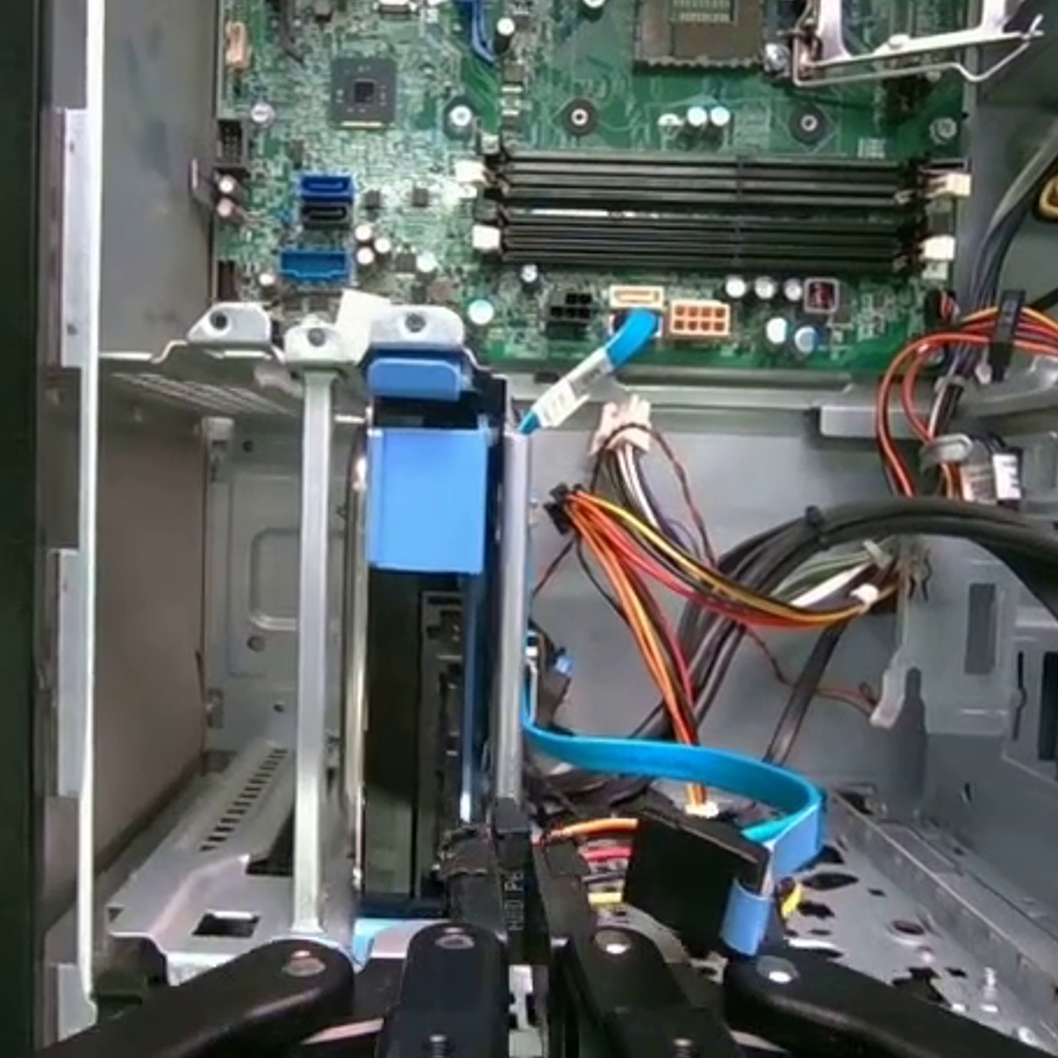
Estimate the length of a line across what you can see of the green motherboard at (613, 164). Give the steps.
Physical span ≈ 22.6 cm
Opposite edges: (220, 159), (922, 168)
Span in pixels = √((922 - 220)² + (168 - 159)²) = 702 px
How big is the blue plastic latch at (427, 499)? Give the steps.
Physical span ≈ 2.6 cm
Opposite edges: (425, 570), (430, 430)
Span in pixels = √((430 - 425)² + (570 - 430)²) = 140 px
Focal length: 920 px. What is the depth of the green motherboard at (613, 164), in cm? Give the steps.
Depth = focal length · physical span / span in pixels = 920 · 22.6 / 702 = 29.6 cm
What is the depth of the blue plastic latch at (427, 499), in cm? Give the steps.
Depth = focal length · physical span / span in pixels = 920 · 2.6 / 140 = 17.1 cm
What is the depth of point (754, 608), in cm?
24.9
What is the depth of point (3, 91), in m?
0.153
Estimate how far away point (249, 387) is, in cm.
22.7
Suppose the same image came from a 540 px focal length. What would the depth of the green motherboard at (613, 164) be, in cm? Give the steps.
Depth = focal length · physical span / span in pixels = 540 · 22.6 / 702 = 17.4 cm
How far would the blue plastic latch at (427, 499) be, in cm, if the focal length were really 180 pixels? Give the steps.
Depth = focal length · physical span / span in pixels = 180 · 2.6 / 140 = 3.3 cm
